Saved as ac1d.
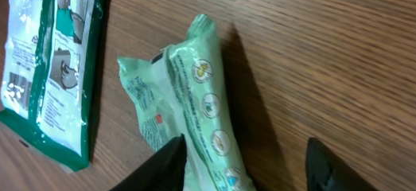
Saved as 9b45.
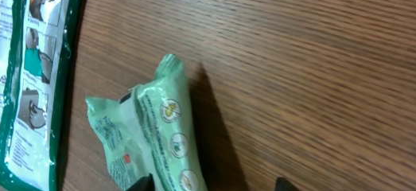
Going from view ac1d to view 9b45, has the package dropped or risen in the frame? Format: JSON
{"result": "dropped"}
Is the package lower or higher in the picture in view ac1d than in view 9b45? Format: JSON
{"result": "higher"}
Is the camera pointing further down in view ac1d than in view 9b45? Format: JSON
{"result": "yes"}
